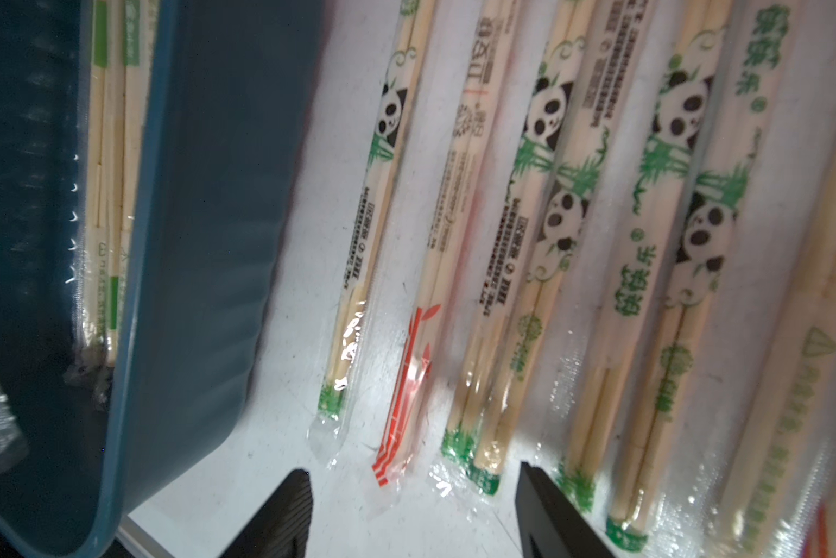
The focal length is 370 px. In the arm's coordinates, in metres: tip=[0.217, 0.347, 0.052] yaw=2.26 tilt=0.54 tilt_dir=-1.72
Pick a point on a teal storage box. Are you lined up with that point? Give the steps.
Teal storage box: pixel (0, 17)
Going straight down, the gripper lands at: (464, 425)
Gap right in the picture ≈ -0.219 m
Gap up in the picture ≈ 0.159 m
Picture right, in the arm's axes = (cos(yaw), sin(yaw)) = (cos(2.26), sin(2.26)) = (-0.636, 0.772)
Picture up, in the arm's axes = (-sin(yaw), cos(yaw)) = (-0.772, -0.636)
Move = gap right × picture right + gap up × picture up = -0.219 × (-0.636, 0.772) + 0.159 × (-0.772, -0.636) = (0.017, -0.270) m
Target = tip + move = (0.217, 0.347) + (0.017, -0.270) = (0.234, 0.077) m
Distance to move = √(0.017² + (-0.270)²) = 0.271 m
Lined up (within 0.02 m)? 0.271 ≥ 0.02, so no
